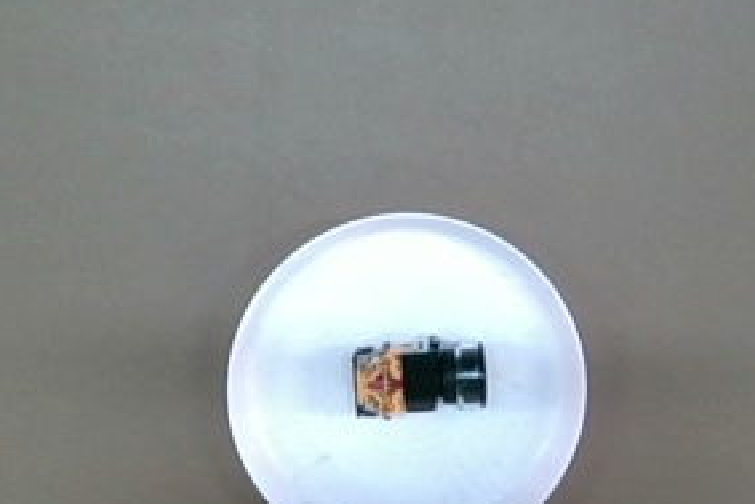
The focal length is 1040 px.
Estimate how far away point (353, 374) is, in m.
0.544
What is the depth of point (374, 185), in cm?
52.7
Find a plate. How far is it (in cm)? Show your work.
Location: (417, 489)
Opposite edges: (228, 389), (585, 389)
Apparent span = 585 - 228 = 357 px
Actual span ≈ 18.4 cm
Depth = focal length * actual span / apparent span = 1040 * 18.4 / 357 = 53.6 cm
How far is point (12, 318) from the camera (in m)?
0.538
